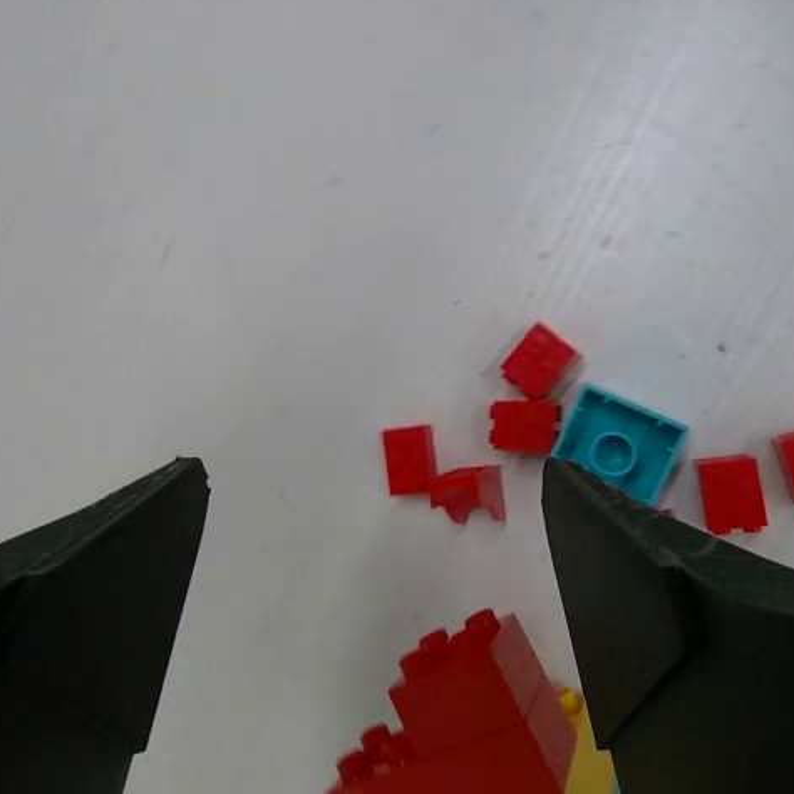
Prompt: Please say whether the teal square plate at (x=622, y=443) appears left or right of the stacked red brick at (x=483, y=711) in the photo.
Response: right

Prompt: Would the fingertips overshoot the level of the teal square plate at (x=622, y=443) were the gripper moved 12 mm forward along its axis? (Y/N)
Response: N

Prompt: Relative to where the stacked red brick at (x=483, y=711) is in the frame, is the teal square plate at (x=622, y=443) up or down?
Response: up

